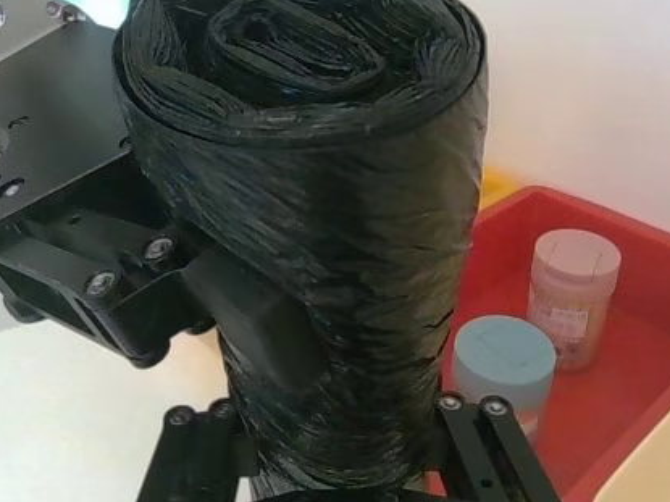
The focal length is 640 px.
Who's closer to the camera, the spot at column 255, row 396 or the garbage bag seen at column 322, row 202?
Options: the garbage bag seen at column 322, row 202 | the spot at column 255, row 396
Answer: the garbage bag seen at column 322, row 202
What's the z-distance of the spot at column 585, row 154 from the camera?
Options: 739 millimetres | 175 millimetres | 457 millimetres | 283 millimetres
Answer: 457 millimetres
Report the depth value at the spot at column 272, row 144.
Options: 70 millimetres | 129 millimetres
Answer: 70 millimetres
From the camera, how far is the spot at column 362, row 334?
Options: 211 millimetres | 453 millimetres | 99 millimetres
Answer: 99 millimetres
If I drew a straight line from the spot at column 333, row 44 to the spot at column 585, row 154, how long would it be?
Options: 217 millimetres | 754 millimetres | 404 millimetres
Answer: 404 millimetres
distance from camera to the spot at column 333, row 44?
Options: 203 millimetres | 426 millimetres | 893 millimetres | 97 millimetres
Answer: 97 millimetres
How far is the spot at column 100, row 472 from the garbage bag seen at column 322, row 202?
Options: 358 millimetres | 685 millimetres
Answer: 358 millimetres
